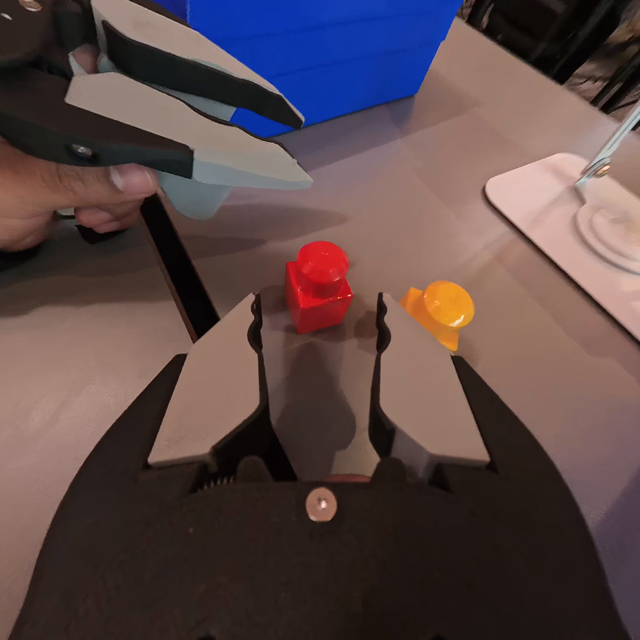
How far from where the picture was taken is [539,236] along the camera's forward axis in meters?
0.243

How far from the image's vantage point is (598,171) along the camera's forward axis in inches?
10.44

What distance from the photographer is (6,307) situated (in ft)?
0.528

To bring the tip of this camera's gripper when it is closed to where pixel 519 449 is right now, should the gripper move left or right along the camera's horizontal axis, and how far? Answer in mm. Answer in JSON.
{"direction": "right", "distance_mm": 47}

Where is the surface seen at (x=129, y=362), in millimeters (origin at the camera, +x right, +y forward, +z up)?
(-111, 156, -25)

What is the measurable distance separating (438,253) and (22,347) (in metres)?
0.286

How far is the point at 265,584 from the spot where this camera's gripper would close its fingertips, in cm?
12.5

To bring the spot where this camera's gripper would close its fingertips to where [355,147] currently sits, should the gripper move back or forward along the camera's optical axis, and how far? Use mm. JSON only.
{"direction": "forward", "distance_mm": 120}

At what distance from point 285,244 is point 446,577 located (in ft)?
0.653

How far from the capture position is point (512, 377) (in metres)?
0.182

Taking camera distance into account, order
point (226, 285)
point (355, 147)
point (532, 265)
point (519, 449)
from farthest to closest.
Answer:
point (355, 147) → point (532, 265) → point (226, 285) → point (519, 449)

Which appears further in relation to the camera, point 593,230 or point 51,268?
point 593,230

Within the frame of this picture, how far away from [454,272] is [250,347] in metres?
0.186

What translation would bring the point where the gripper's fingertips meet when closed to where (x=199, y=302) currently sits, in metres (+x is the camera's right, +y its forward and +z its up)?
(-0.080, 0.026, -0.003)

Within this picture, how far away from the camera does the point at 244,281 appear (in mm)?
189

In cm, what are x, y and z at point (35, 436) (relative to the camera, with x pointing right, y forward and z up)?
(-14.3, 13.5, -5.9)

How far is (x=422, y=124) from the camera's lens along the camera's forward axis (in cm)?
30.8

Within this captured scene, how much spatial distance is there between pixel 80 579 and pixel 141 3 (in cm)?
20.6

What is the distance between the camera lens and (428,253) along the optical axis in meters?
0.222

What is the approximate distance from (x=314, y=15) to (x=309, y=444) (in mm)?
294

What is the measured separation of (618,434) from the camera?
0.566 ft

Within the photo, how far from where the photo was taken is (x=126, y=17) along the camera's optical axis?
4.56 inches

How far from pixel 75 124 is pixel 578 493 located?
29.2cm

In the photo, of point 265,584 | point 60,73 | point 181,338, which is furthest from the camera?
point 181,338

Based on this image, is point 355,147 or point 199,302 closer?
point 199,302

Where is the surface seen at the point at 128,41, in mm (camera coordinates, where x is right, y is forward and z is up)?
(-81, 114, 118)

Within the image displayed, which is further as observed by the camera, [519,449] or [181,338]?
[181,338]
